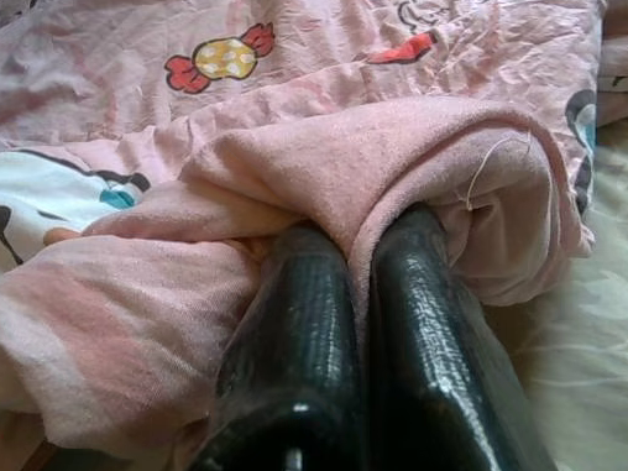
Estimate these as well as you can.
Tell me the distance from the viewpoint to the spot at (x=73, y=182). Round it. About 33 cm
